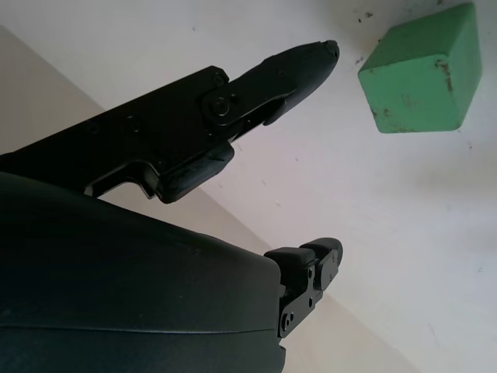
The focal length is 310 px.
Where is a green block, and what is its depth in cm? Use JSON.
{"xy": [419, 70], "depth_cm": 15.3}
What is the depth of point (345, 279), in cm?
53.6
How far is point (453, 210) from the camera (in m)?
0.277
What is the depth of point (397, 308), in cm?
50.1
